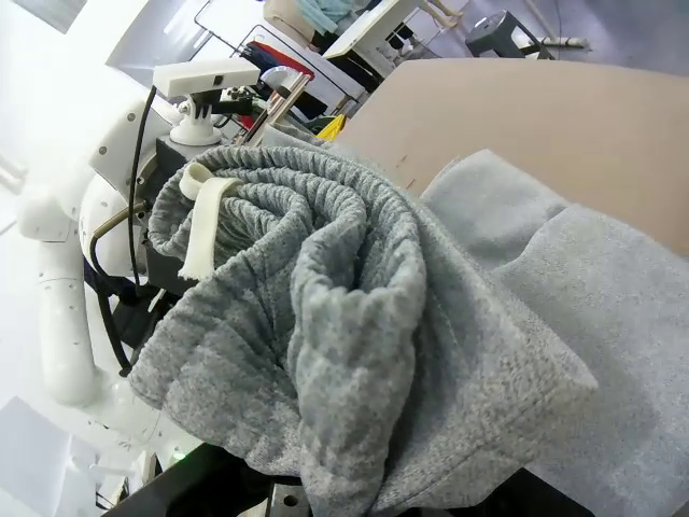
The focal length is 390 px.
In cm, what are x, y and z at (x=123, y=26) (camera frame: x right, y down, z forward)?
(-209.8, -228.1, 276.4)

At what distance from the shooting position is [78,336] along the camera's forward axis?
59.7cm

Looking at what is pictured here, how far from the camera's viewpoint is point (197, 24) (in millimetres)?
3672

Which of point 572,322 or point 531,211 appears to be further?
point 531,211

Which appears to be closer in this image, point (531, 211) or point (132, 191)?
point (531, 211)

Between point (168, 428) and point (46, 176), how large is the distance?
3.916m

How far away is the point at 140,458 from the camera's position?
0.947 metres

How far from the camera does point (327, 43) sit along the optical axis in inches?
132.86

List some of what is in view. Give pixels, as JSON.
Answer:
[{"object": "gathered waistband", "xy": [324, 270]}]

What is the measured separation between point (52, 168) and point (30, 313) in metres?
1.566

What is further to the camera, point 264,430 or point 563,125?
point 563,125

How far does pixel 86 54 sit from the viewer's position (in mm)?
2748

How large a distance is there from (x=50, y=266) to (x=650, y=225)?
905 millimetres

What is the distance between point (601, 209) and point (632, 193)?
21 mm

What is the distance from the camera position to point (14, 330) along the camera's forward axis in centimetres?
228.1

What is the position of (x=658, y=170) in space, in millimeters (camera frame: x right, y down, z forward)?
(170, -52, 157)

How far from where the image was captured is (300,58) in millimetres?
3632

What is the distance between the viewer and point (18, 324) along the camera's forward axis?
235.0cm
